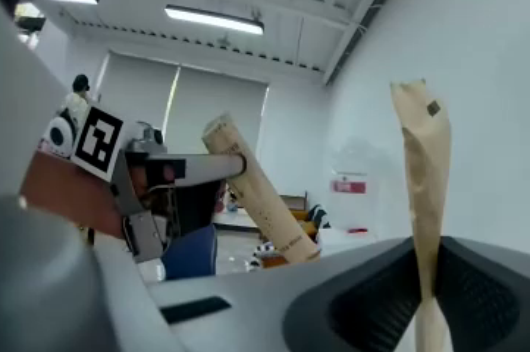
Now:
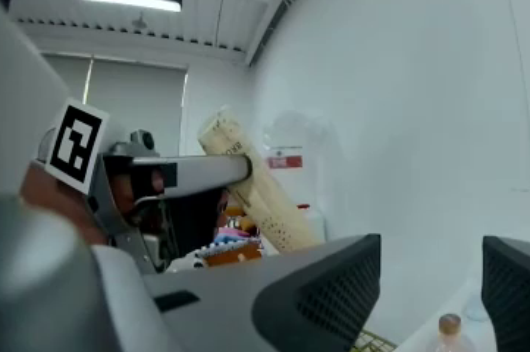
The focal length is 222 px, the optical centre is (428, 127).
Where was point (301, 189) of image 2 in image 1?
[361, 214]
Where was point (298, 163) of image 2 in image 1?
[362, 189]
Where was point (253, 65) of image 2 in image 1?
[330, 84]
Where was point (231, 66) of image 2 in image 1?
[309, 84]
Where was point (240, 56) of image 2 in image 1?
[318, 75]
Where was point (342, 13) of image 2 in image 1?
[412, 46]
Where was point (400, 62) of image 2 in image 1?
[467, 103]
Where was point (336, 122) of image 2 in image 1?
[402, 153]
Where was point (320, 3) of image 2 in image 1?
[391, 33]
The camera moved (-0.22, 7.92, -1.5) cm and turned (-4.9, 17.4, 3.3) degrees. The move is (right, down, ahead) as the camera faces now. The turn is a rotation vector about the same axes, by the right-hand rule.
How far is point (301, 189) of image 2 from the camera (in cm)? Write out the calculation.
Match in image 1: (361, 214)
Lens distortion: too large to triangulate
Depth ≈ 102.2 cm
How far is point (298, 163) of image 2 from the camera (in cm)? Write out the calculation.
Match in image 1: (362, 189)
Lens distortion: too large to triangulate
Depth ≈ 100.5 cm
